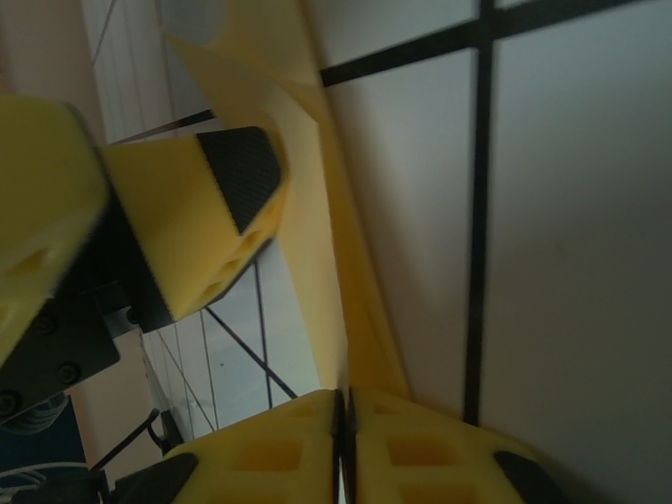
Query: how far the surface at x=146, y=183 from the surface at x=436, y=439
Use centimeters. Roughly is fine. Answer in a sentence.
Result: The distance of the surface at x=146, y=183 from the surface at x=436, y=439 is about 9 centimeters.
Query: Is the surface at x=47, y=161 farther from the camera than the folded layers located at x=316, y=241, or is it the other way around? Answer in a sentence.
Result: Comparing the folded layers located at x=316, y=241 and the surface at x=47, y=161, the more distant object is the folded layers located at x=316, y=241.
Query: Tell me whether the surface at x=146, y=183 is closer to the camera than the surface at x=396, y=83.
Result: No
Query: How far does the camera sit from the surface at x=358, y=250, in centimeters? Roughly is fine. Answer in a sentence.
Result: Measured from the camera, the surface at x=358, y=250 is 9 centimeters away.
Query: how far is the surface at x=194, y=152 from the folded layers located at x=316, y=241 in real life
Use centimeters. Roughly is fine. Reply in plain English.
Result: Straight-line distance, the folded layers located at x=316, y=241 to the surface at x=194, y=152: 4 centimeters.
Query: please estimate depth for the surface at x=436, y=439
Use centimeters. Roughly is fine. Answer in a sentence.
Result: The picture puts the surface at x=436, y=439 at a depth of 7 centimeters.
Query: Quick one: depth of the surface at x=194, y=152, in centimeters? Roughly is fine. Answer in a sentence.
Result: The range from the camera to the surface at x=194, y=152 is 11 centimeters.
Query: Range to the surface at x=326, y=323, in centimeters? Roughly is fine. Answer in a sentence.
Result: The picture puts the surface at x=326, y=323 at a depth of 11 centimeters.
